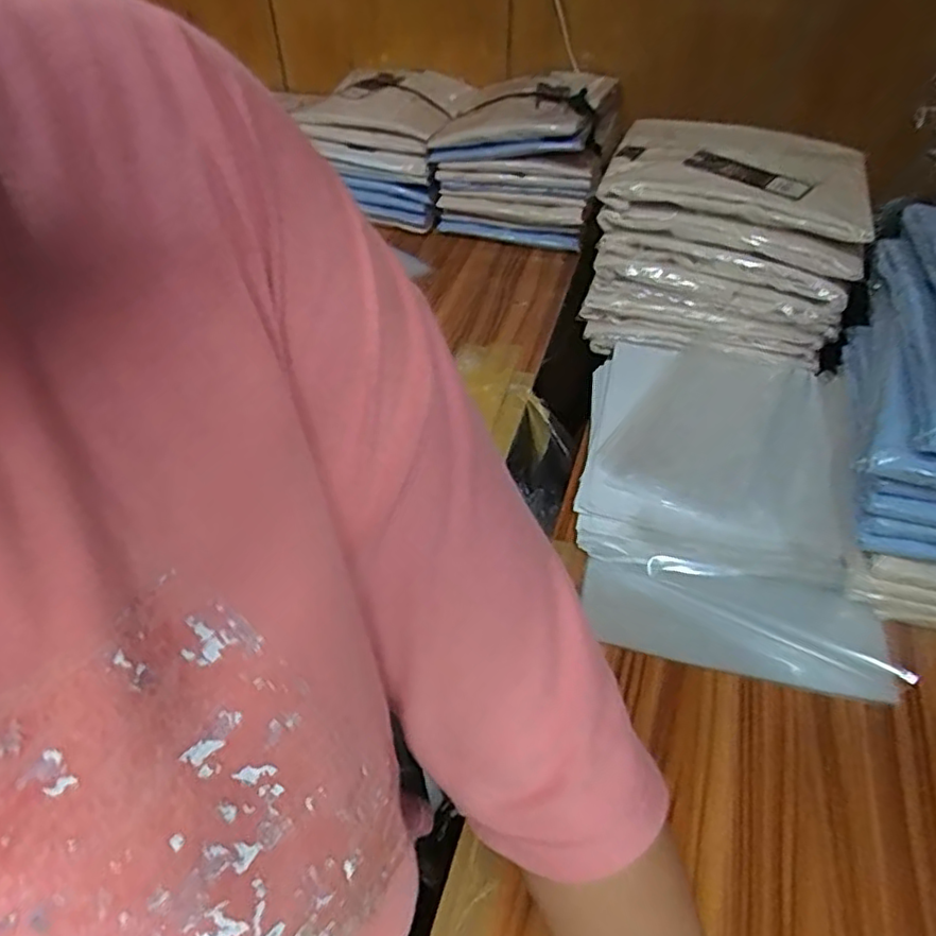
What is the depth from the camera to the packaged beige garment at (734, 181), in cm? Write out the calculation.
Opposite edges: (608, 165), (871, 209)
True span parallel to the image plane ~ 27.8 cm
Span in the image = sqrt((871 - 608)**2 + (209 - 165)**2) = 267 px
Focal length ~ 670 px
Distance = focal length * true span / span in the image = 670 * 27.8 / 267 = 69.8 cm
